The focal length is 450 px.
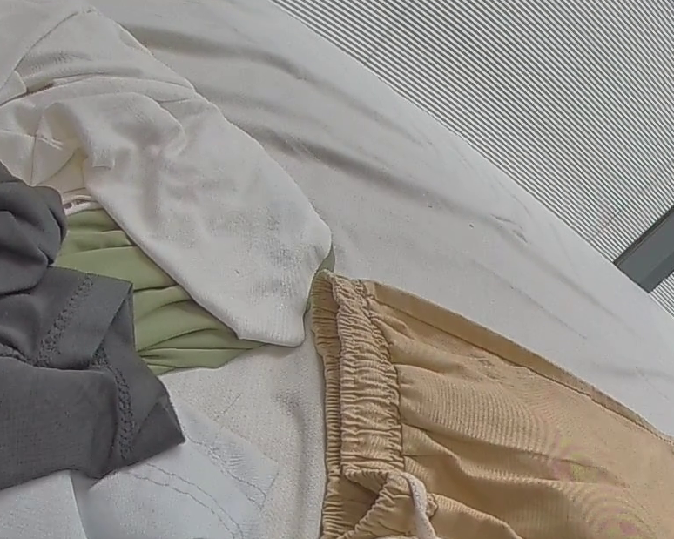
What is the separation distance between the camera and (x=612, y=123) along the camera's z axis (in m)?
1.113

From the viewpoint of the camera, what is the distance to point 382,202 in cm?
46.3

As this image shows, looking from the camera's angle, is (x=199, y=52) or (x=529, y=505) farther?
(x=199, y=52)

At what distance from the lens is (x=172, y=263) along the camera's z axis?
0.233m

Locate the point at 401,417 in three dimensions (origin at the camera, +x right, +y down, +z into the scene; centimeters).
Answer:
(2.9, 7.0, 21.0)

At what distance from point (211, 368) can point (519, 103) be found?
114.8 cm

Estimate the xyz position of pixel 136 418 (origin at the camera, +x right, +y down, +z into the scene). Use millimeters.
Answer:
(-74, 47, 162)

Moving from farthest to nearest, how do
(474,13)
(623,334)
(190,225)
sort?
1. (474,13)
2. (623,334)
3. (190,225)

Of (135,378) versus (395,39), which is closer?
(135,378)

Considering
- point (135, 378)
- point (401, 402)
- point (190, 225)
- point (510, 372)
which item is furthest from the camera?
point (510, 372)

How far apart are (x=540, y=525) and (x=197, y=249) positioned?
0.731 ft

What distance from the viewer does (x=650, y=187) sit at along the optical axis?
46.41 inches

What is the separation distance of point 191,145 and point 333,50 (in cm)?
74.9

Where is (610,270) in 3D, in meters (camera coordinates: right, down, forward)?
(0.669, -0.030, 1.012)

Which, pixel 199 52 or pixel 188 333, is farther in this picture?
pixel 199 52

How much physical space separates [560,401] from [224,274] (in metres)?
0.286

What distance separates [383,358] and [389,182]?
0.993 ft

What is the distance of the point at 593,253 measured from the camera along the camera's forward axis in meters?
1.007

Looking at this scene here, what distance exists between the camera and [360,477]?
179 millimetres

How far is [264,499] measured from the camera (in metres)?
0.176

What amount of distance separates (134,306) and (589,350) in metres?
0.475

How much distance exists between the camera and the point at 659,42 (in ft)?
3.239

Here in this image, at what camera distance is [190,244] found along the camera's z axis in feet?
0.810
